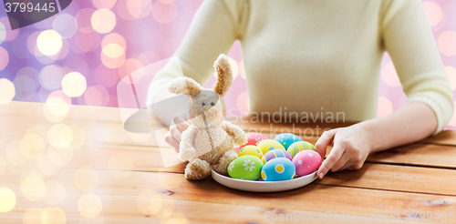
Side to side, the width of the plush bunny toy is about 0.10 m.
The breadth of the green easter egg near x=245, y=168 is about 0.04 m.
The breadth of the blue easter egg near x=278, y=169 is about 0.04 m.
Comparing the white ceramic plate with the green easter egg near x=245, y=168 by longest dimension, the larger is the white ceramic plate.
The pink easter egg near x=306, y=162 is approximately 0.04 m in width.
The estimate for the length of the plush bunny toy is 0.22 m.
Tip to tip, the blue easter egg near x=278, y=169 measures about 0.06 m.
